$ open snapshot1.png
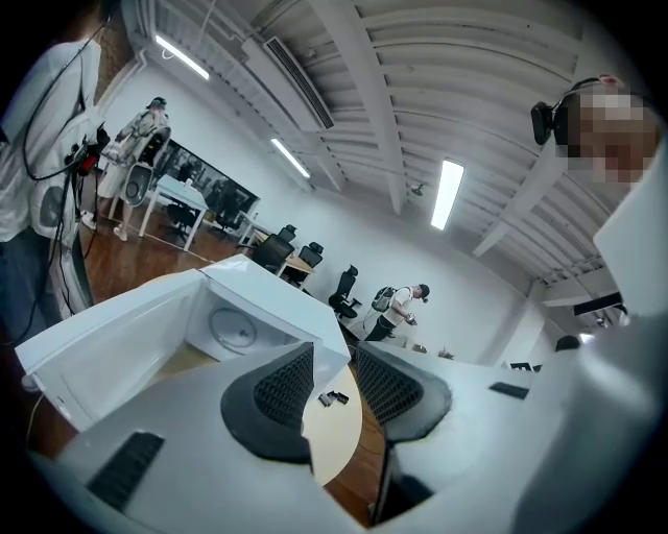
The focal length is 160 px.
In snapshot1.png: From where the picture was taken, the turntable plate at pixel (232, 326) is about 0.48 m away.
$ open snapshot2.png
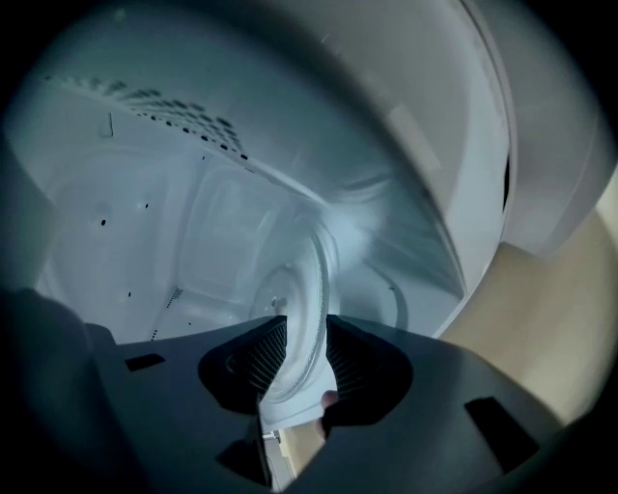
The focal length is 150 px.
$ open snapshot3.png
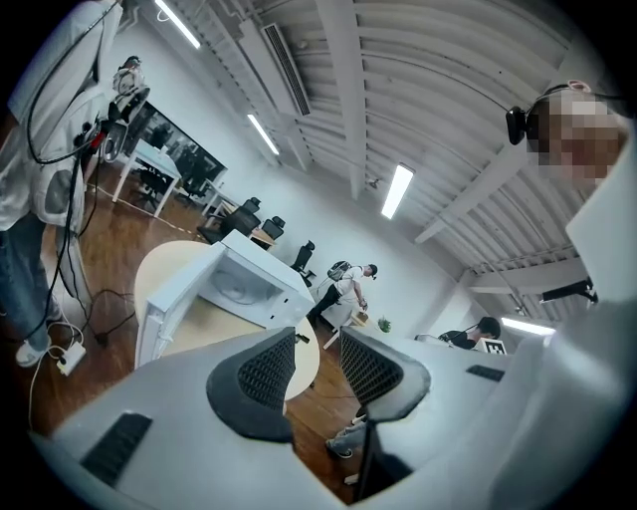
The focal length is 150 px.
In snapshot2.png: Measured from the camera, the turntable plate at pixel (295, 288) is 0.19 m away.
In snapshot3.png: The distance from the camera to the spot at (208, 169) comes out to 3.10 m.
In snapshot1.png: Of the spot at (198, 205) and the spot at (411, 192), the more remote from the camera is the spot at (411, 192).
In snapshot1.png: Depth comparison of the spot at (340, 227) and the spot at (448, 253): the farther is the spot at (340, 227).
